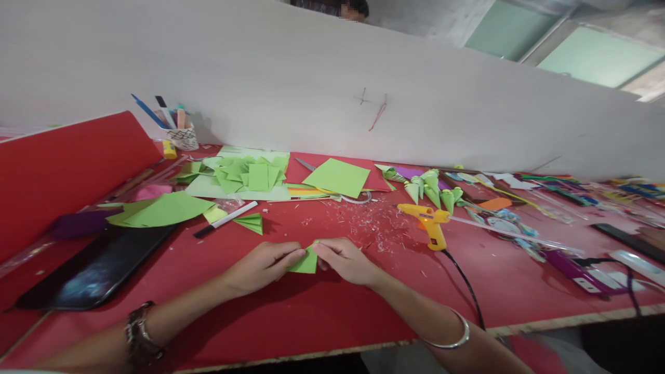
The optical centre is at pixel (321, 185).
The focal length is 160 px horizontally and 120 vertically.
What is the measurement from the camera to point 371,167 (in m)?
0.57

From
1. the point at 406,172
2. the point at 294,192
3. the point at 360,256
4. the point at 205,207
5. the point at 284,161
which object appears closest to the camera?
the point at 360,256

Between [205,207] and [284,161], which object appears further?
[284,161]

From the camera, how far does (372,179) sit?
1.650 feet

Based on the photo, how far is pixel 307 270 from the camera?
21.0 centimetres

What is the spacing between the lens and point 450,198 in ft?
1.53

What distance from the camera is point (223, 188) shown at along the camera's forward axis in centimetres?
35.7

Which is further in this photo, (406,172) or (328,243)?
(406,172)

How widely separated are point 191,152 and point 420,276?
0.67 metres

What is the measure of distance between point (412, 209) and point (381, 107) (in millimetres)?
384

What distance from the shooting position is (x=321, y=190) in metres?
0.41

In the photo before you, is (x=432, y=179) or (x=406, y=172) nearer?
(x=432, y=179)

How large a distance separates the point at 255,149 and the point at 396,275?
0.57 m

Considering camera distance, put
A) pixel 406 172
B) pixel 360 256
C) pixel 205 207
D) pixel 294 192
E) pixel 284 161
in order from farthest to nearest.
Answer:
pixel 406 172 → pixel 284 161 → pixel 294 192 → pixel 205 207 → pixel 360 256

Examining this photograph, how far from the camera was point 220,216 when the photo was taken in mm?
306

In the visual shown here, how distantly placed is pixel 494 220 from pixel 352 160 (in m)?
0.46

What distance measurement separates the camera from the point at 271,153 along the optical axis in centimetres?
54.8

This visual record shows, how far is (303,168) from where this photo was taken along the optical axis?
48.5 cm

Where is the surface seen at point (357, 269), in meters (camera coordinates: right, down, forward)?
(0.045, 0.138, 0.204)

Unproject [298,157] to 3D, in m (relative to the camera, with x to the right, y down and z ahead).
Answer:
(-0.075, -0.126, 0.549)

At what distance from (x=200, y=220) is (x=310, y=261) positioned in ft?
0.74

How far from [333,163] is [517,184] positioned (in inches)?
32.27

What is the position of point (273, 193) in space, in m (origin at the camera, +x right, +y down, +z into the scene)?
(-0.112, 0.023, 0.385)
